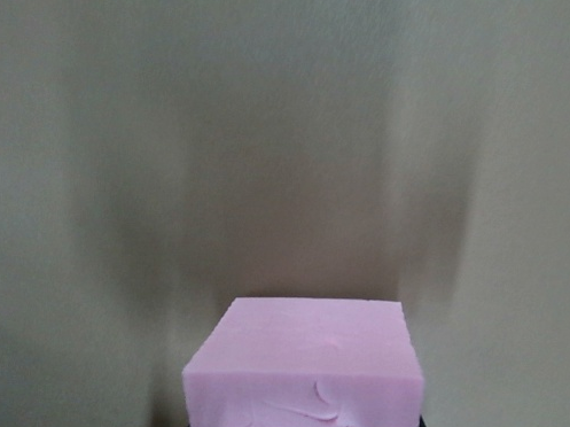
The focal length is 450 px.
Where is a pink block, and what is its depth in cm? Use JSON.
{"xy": [305, 387], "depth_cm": 11.2}
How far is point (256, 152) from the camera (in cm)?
15.8
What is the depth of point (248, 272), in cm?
17.0
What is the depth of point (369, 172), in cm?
16.2
